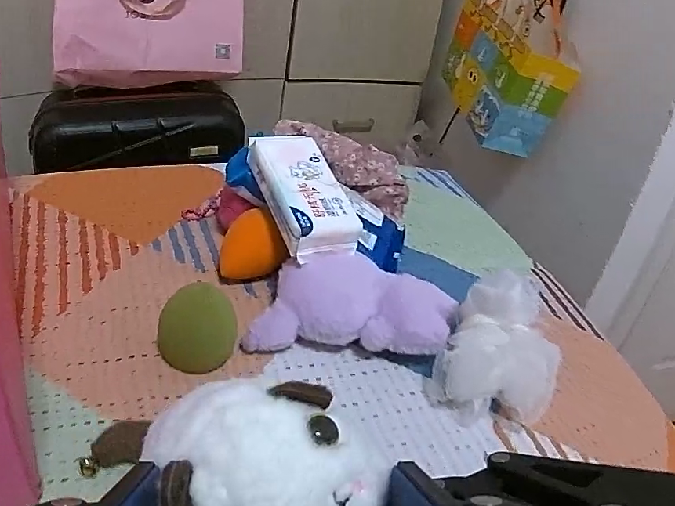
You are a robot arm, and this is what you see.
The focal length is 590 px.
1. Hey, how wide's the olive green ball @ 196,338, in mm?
Approximately 39 millimeters
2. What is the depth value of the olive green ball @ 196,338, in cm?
Approximately 28.1 centimeters
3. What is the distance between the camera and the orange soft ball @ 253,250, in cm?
Approximately 34.0 centimeters
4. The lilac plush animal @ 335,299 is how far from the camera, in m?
Approximately 0.300 meters
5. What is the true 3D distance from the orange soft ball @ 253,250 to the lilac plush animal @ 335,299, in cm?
Approximately 6.7 centimeters
